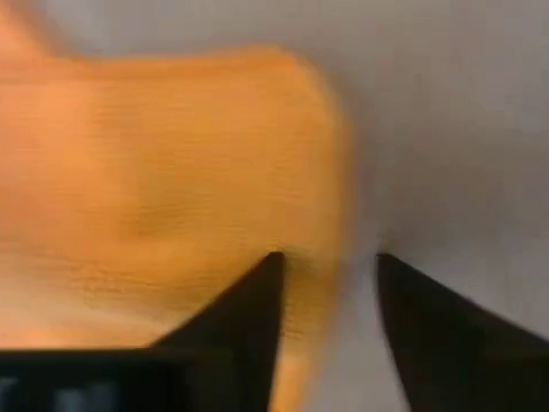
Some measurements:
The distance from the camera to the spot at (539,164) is 89 millimetres.
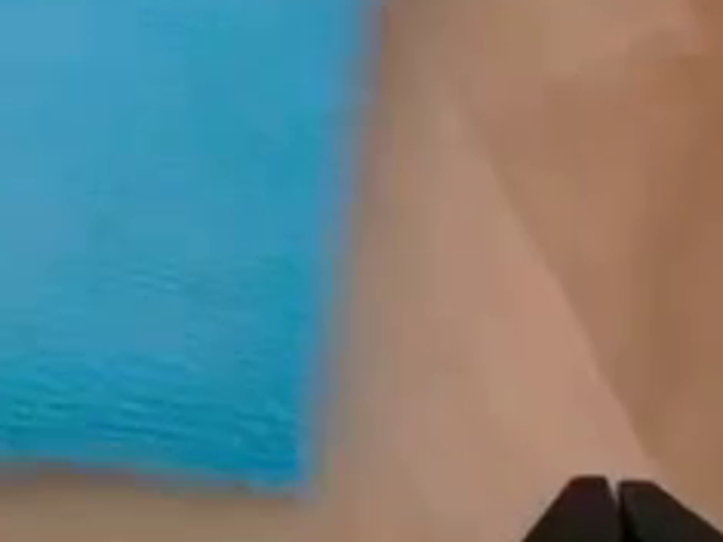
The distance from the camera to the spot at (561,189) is 167 millimetres.
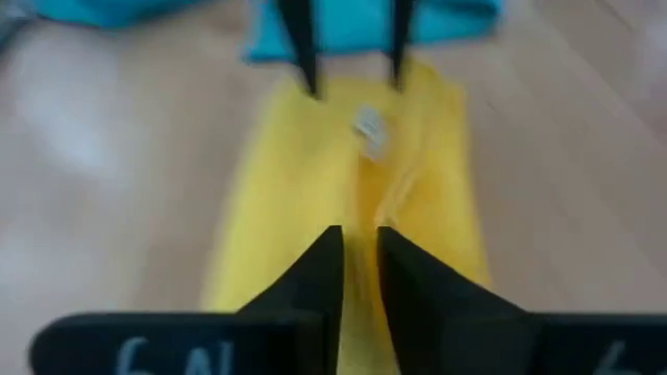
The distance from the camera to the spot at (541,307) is 139 millimetres.
